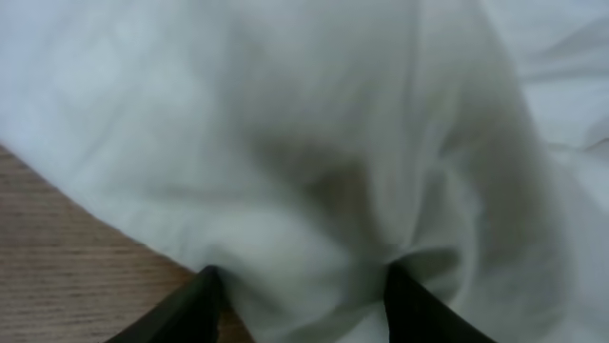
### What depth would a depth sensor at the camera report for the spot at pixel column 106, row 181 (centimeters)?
8.9 centimetres

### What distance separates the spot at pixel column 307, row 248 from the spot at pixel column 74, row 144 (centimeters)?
7.5 centimetres

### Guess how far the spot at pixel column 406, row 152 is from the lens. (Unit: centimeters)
10.7 centimetres

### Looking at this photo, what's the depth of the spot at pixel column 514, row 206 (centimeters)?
11.9 centimetres

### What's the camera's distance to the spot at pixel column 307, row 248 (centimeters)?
10.3 centimetres

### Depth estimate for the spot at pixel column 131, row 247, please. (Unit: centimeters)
9.2 centimetres

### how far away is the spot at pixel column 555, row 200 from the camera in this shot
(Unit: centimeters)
12.4 centimetres

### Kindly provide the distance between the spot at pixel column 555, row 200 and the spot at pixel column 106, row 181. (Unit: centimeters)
16.4 centimetres

